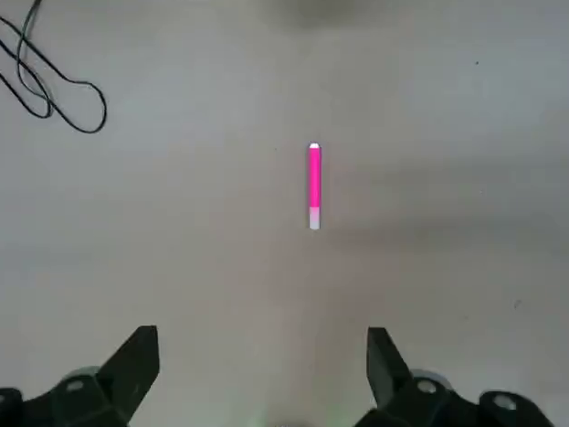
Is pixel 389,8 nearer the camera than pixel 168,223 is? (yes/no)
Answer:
Yes
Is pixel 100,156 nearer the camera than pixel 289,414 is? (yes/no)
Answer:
Yes
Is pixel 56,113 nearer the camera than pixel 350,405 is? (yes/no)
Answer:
Yes
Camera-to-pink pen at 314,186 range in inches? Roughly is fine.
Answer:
~22 in
